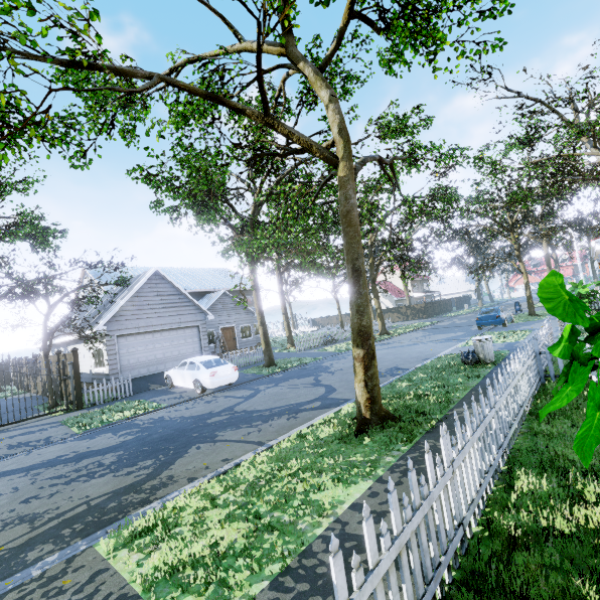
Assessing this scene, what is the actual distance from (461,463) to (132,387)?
16467 millimetres

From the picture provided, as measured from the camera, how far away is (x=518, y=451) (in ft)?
16.5

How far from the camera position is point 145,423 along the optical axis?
10.4 m

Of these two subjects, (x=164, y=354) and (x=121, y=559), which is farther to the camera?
(x=164, y=354)

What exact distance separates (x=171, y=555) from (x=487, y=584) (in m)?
3.21

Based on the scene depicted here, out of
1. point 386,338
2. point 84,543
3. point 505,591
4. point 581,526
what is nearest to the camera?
point 505,591

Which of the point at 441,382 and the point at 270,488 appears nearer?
the point at 270,488

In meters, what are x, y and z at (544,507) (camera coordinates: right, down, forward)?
(2.67, 2.28, 3.63)

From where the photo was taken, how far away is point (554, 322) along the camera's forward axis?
20.3 metres

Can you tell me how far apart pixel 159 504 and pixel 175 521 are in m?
0.86

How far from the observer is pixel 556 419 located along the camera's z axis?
5.98 meters

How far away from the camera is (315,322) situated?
58741 millimetres

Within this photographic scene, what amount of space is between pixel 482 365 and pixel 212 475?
954 cm

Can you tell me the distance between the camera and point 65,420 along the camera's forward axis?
11.9 m

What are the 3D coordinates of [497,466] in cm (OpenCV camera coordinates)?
(276, 233, 461)

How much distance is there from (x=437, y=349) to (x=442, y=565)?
15386mm

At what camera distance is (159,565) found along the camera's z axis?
3.67 m

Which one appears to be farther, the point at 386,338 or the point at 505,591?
the point at 386,338

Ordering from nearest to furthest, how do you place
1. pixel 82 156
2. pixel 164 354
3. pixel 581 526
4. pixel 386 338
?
1. pixel 581 526
2. pixel 82 156
3. pixel 164 354
4. pixel 386 338

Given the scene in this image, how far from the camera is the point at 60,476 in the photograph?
6915 mm

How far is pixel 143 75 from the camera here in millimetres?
6881

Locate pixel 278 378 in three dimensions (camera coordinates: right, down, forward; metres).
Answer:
(-1.05, 3.72, 15.35)

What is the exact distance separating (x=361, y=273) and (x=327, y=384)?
254 inches
